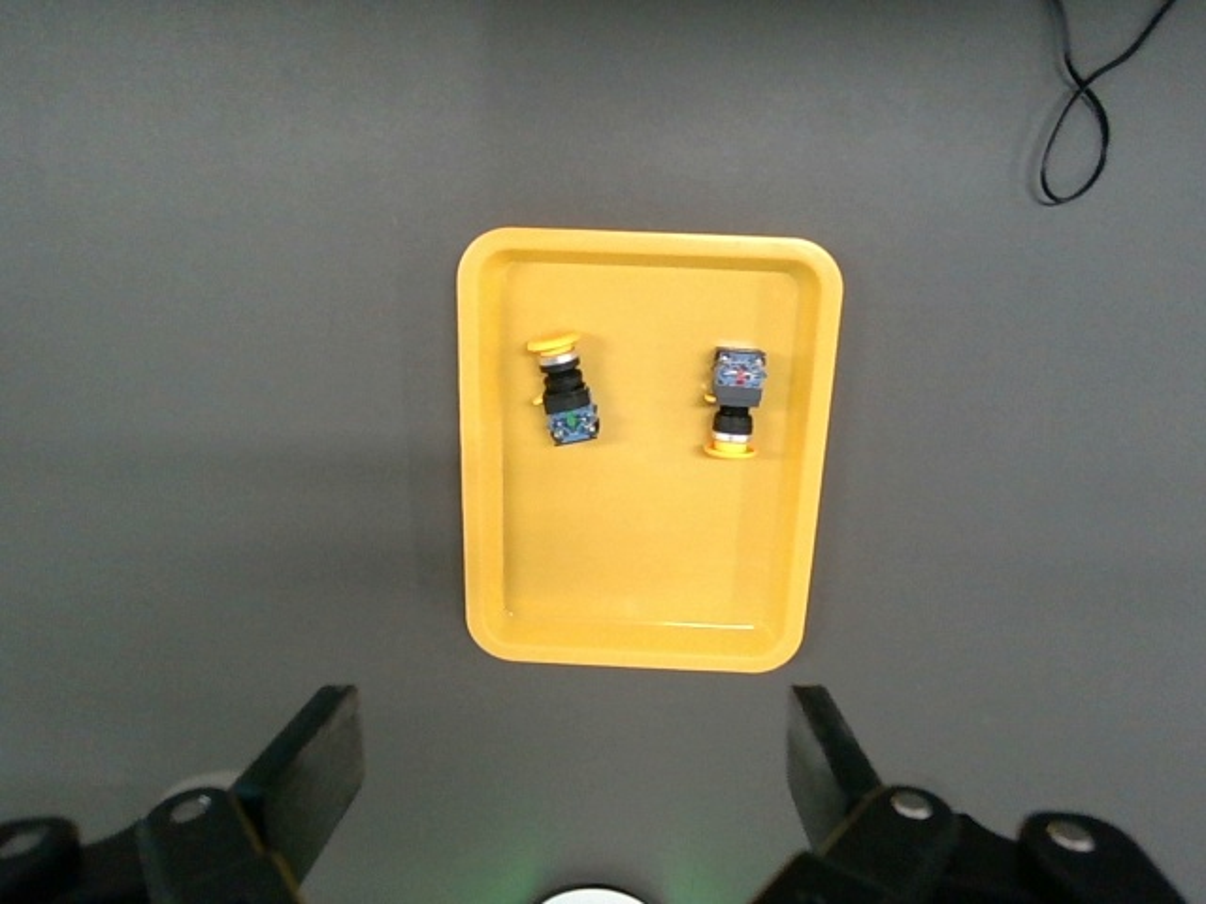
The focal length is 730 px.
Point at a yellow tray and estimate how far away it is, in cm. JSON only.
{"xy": [626, 547], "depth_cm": 58.4}
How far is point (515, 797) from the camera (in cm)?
65.6
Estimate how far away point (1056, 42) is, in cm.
47.4
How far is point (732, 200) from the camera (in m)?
0.510
